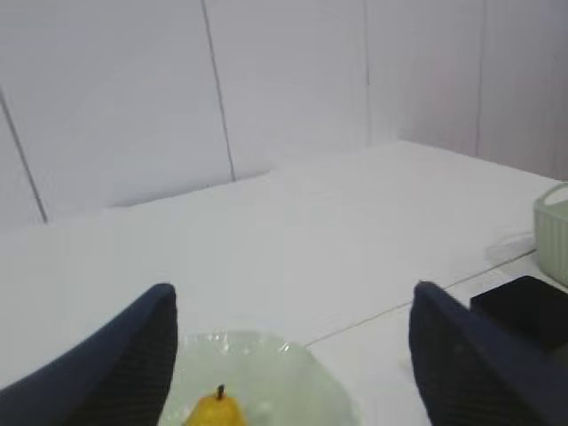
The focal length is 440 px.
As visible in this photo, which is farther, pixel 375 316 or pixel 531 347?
pixel 375 316

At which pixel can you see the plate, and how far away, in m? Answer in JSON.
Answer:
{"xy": [294, 374], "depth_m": 0.406}

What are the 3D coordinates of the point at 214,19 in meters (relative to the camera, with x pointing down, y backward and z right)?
(-0.378, -0.926, -0.148)

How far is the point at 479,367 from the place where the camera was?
8.1 centimetres

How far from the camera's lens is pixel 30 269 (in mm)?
715

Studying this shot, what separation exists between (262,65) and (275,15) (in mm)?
111

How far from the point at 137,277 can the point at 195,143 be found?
1.344 feet

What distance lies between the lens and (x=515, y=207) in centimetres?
77.9

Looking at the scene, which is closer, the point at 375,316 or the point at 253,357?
the point at 253,357

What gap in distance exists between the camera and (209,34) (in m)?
0.933

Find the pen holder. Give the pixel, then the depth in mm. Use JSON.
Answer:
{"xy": [528, 306], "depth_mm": 366}

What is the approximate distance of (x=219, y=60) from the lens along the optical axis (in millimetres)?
956

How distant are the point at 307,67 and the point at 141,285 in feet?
2.181

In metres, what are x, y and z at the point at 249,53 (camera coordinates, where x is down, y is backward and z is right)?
(-0.325, -0.982, -0.078)

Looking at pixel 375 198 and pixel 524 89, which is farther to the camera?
pixel 524 89

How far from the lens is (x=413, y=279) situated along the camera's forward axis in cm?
59.1

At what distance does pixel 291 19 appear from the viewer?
3.295 feet

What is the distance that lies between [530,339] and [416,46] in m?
1.012

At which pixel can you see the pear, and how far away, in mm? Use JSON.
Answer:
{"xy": [217, 411], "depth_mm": 310}

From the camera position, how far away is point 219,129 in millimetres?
1001
